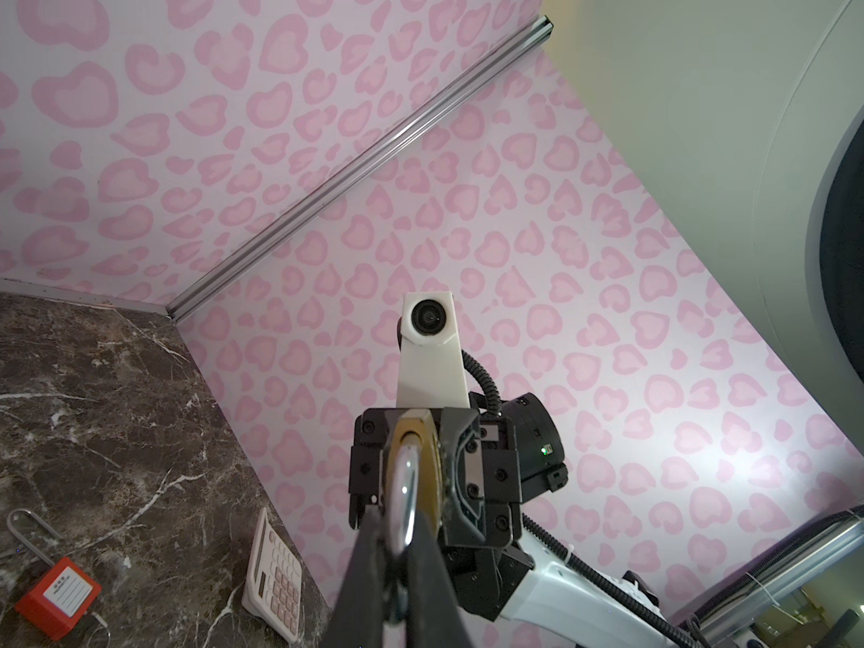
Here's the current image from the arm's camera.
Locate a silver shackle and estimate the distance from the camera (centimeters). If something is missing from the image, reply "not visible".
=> (406, 487), 10.0 cm
